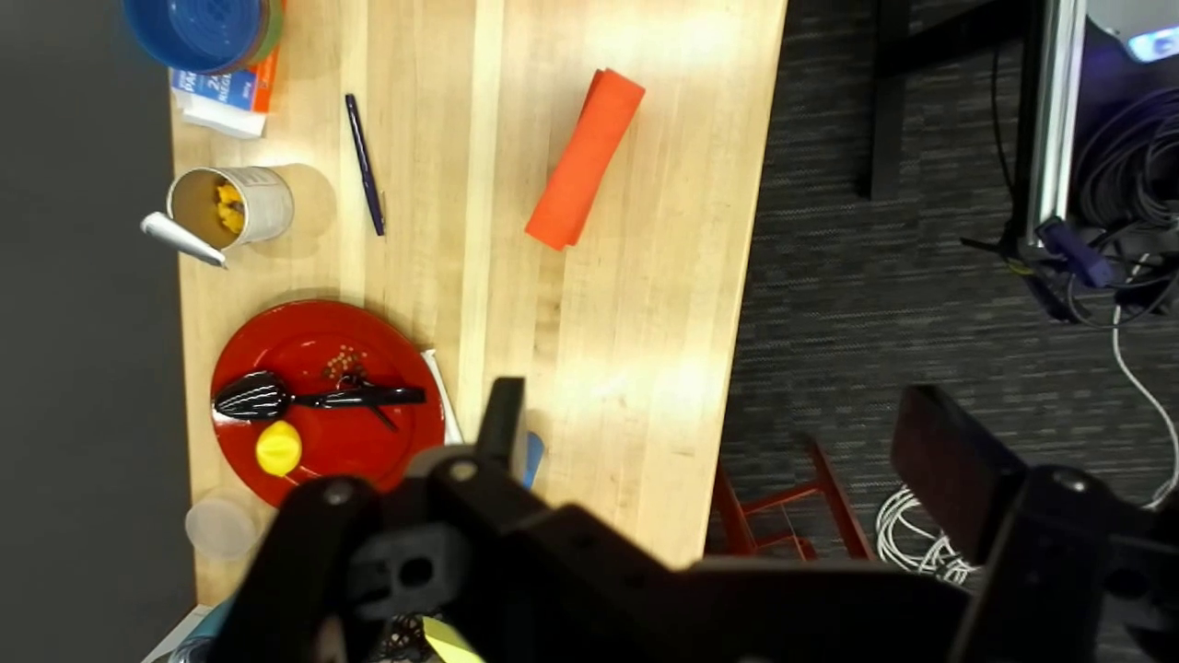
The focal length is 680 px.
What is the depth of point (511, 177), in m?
0.678
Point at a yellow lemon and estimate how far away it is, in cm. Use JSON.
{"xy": [277, 447], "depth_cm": 71.8}
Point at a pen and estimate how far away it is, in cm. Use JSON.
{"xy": [366, 168], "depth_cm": 67.9}
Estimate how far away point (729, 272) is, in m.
0.682
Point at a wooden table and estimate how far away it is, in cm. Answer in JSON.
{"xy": [636, 304], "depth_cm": 69.9}
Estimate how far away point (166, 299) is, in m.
1.058
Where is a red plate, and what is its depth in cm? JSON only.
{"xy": [323, 322], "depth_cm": 71.1}
